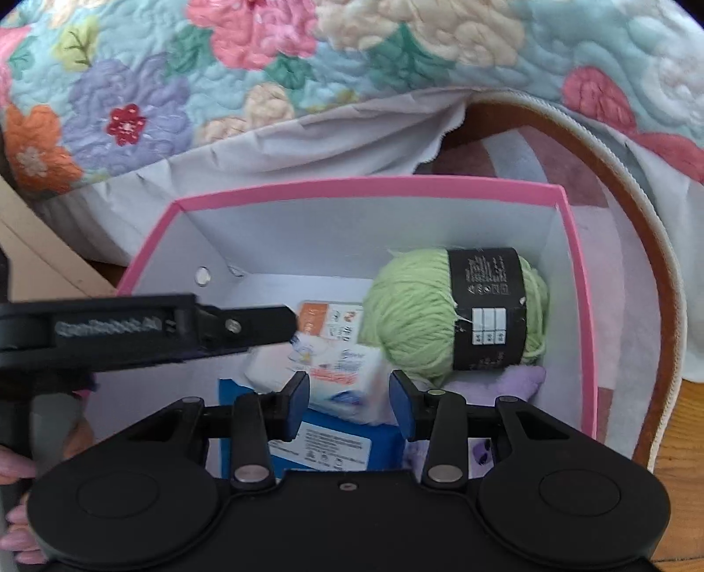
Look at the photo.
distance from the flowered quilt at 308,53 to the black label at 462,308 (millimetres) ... 198
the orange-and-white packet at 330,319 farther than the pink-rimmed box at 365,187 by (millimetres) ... 43
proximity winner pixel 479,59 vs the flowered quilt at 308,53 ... pixel 479,59
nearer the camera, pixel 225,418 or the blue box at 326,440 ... pixel 225,418
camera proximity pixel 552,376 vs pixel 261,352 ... pixel 552,376
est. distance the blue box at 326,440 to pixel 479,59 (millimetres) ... 229
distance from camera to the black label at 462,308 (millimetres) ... 164
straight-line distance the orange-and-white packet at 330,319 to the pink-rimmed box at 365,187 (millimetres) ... 92
